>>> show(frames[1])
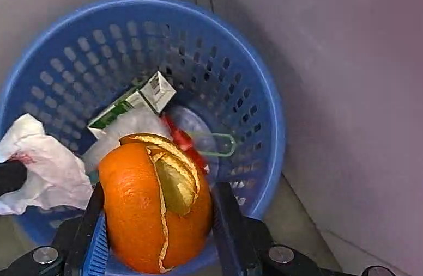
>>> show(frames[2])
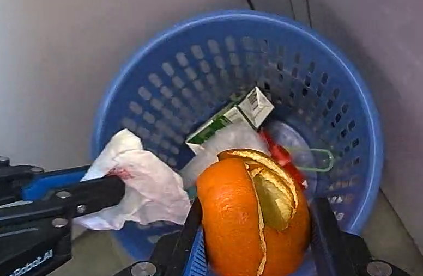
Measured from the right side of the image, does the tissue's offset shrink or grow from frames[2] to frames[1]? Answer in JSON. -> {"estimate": "grow"}
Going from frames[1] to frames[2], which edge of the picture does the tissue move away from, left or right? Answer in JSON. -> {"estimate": "left"}
